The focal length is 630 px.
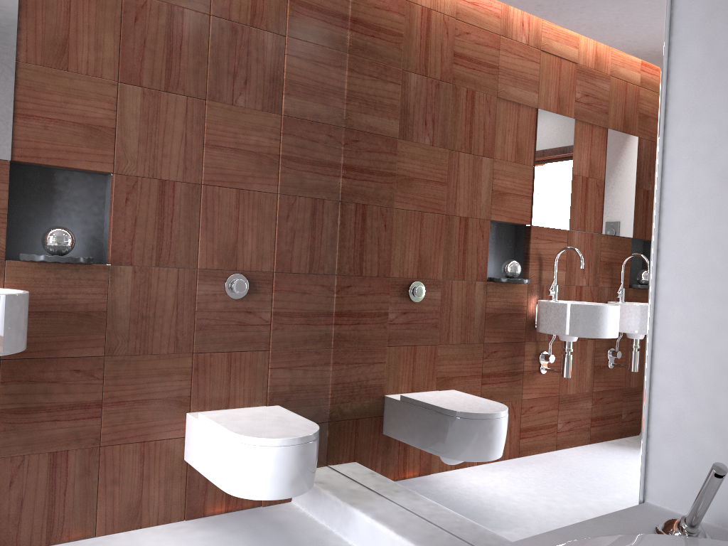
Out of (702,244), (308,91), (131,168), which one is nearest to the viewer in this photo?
(702,244)

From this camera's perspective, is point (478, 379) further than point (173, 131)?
No

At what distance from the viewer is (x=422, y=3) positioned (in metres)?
2.31

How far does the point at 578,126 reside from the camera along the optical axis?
1.73 m

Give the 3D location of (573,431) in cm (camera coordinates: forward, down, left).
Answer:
(170, 43, -57)

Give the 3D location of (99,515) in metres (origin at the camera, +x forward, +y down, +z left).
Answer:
(2.20, 0.85, 0.93)

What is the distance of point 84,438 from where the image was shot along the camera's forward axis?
2.17 metres

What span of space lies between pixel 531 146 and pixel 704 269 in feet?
2.04

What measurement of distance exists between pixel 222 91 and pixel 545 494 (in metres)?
1.80

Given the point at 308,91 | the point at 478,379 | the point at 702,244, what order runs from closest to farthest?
1. the point at 702,244
2. the point at 478,379
3. the point at 308,91

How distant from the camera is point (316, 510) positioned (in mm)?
2465

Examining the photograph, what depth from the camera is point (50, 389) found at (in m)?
2.10

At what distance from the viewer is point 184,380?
2361 mm

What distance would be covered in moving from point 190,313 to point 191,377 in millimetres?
242

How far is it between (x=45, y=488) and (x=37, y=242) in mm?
826

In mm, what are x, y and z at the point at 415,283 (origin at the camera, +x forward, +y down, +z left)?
(2275, 37, -186)

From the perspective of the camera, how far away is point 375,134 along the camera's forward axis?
8.27 ft

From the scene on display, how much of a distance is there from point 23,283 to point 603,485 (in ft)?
6.05

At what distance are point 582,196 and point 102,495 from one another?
1871 mm

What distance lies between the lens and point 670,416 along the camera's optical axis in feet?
4.95

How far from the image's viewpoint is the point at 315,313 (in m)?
2.66

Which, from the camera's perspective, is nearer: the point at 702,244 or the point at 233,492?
the point at 702,244

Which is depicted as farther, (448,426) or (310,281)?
(310,281)
